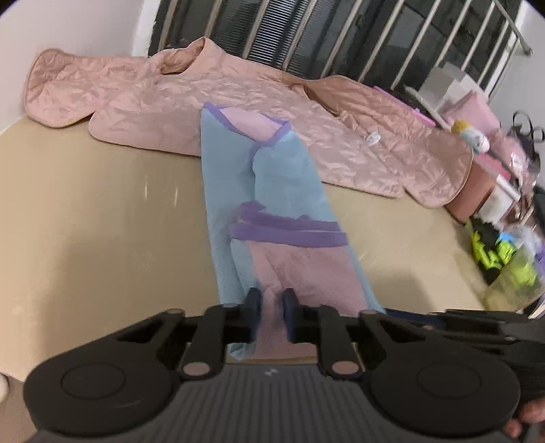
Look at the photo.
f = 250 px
the spot at pixel (371,174) vs the spot at pixel (199,230) closest:
the spot at pixel (199,230)
the spot at pixel (369,333) camera range:
0.079 m
the spot at pixel (146,221) z distance from camera:
0.199 m
Euclidean the spot at pixel (490,238)–the spot at pixel (371,174):
0.286 m
